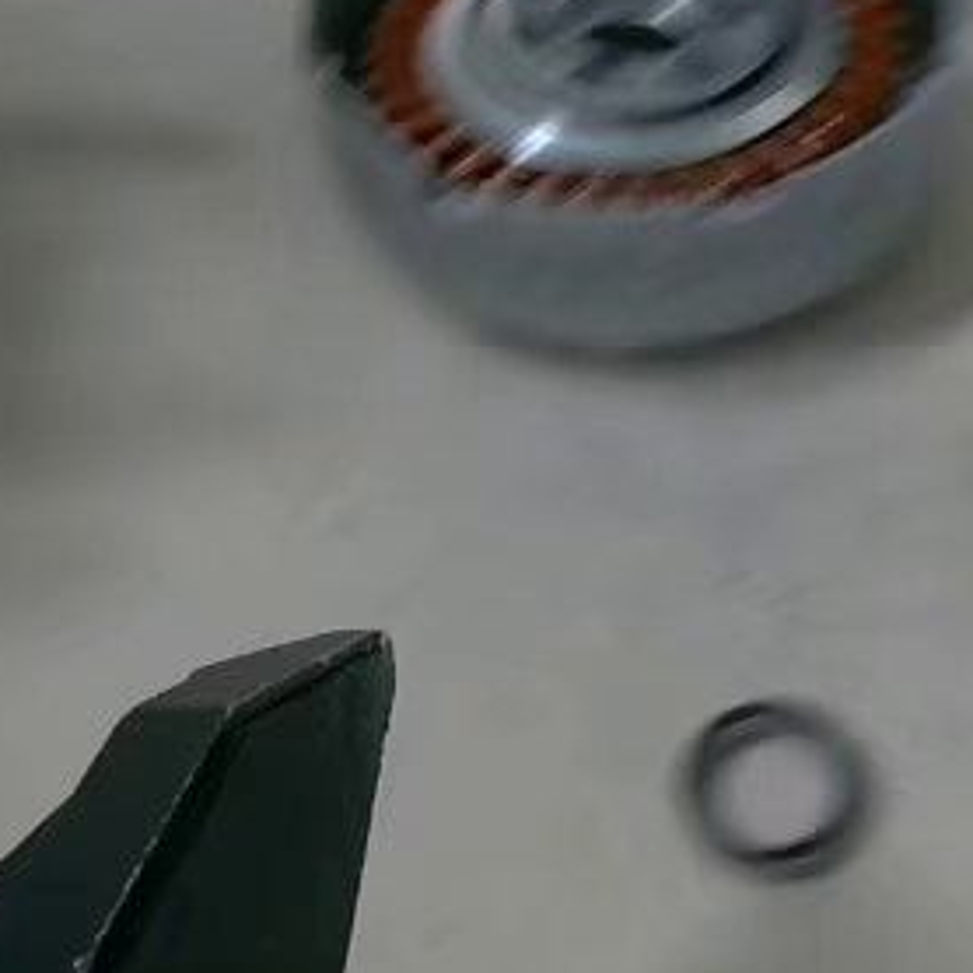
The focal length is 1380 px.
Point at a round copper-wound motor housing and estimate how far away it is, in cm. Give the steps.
Position in the image: (621, 236)
Edges: (320, 89), (939, 89)
Apparent size = 939 − 320 = 619 px
Real size ≈ 8.3 cm
Distance from the camera = focal length × real size / apparent size = 1380 × 8.3 / 619 = 18.5 cm
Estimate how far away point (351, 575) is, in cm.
16.4
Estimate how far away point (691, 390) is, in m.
0.18
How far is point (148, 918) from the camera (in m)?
0.06
